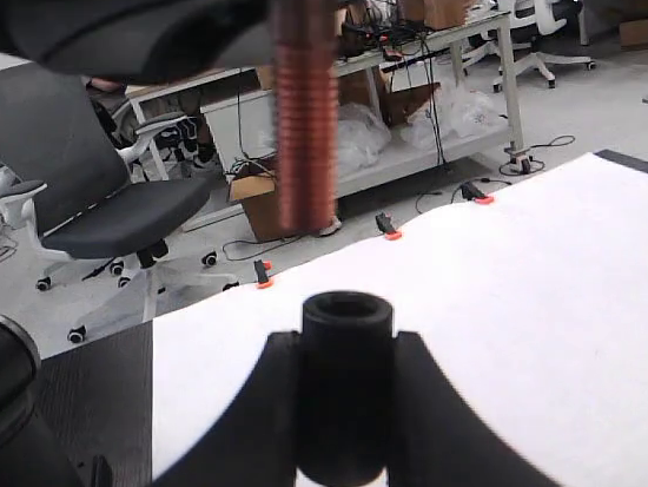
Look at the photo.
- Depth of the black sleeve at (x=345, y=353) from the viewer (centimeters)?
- Somewhere near 10.3 cm.
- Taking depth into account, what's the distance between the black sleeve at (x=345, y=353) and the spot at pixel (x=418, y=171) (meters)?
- They're about 2.729 m apart.
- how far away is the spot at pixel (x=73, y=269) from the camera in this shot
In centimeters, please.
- 300.7 cm or so.
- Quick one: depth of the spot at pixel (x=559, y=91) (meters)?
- 3.688 m or so.
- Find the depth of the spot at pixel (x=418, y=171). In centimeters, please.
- The depth is 276.8 cm.
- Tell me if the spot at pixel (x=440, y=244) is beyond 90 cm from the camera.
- no
